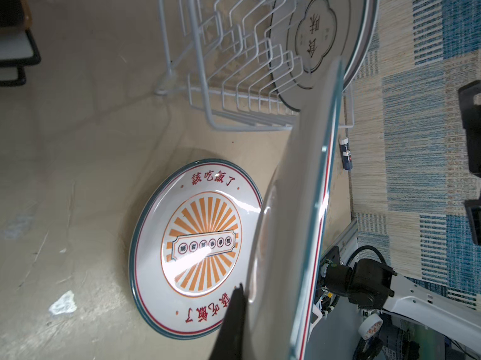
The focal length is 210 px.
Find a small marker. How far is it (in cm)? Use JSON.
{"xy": [345, 152], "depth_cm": 64.6}
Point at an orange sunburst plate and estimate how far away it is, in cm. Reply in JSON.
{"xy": [193, 247], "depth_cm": 25.8}
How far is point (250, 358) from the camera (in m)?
0.06
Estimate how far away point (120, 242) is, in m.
0.20
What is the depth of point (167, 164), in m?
0.24
